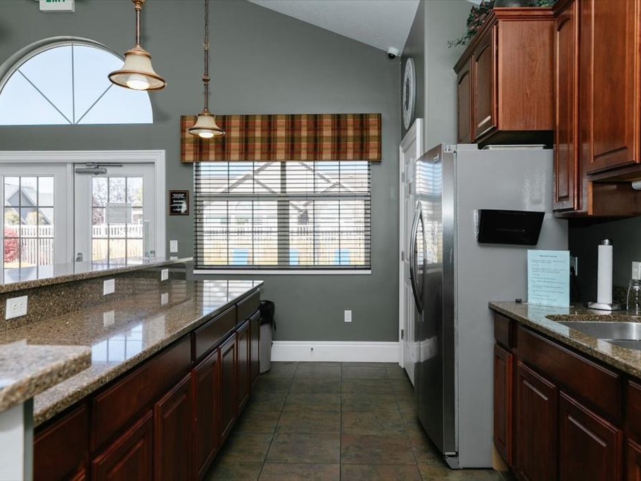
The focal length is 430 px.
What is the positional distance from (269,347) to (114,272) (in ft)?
6.47

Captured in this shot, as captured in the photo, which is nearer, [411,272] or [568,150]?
[568,150]

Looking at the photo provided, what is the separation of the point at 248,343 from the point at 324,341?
56.1 inches

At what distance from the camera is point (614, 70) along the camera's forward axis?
1712 millimetres

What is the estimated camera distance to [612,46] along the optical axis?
1.72m

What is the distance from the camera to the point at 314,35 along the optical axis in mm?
4281

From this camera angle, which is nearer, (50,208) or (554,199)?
(554,199)

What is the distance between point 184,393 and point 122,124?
3.45 meters

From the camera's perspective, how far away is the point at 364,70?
4.28 metres

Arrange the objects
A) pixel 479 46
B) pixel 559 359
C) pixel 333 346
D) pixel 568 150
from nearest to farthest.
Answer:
pixel 559 359, pixel 568 150, pixel 479 46, pixel 333 346

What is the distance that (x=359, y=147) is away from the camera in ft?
13.9

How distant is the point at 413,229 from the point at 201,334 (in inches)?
58.3

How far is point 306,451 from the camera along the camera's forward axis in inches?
98.9

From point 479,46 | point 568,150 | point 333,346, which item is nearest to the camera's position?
point 568,150

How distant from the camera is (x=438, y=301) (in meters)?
2.40

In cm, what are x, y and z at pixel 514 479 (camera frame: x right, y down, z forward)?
(101, 124, 222)

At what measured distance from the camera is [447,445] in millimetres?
2334

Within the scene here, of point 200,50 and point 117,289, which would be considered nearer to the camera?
point 117,289

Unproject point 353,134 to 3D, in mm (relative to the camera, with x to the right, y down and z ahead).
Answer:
(328, -1046, 4238)

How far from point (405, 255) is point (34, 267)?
2887 mm

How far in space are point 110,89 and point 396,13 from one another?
2959 mm

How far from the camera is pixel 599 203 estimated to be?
1.98 metres

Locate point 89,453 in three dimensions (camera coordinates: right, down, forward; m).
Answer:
(-0.61, 0.56, 1.13)
